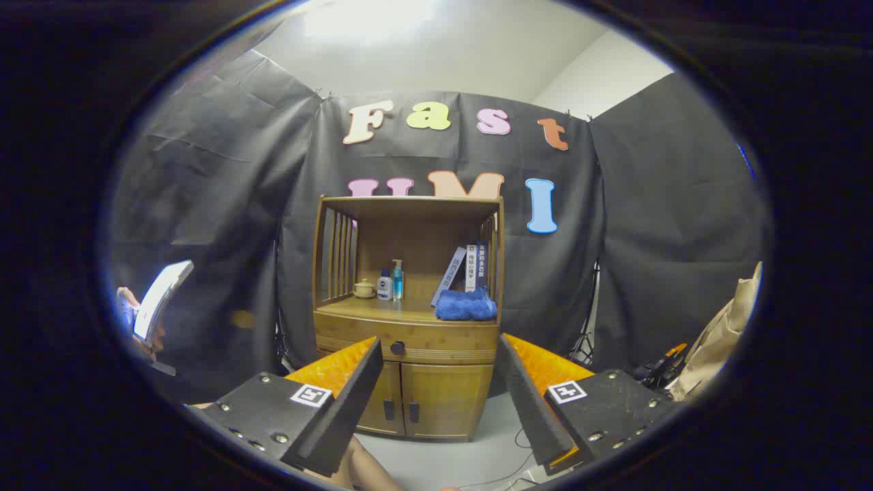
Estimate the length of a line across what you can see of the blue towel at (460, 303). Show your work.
Actual size: about 16.4 cm
Edges: (436, 303), (495, 303)
Size in the image = 495 - 436 = 59 px
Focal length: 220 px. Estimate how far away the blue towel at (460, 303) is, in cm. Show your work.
Depth = focal length * actual size / size in the image = 220 * 16.4 / 59 = 61.2 cm
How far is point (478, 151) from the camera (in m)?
1.002
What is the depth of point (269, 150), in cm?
67.1
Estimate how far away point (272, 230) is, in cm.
80.1
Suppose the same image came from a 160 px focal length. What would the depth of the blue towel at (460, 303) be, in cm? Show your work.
Depth = focal length * actual size / size in the image = 160 * 16.4 / 59 = 44.5 cm
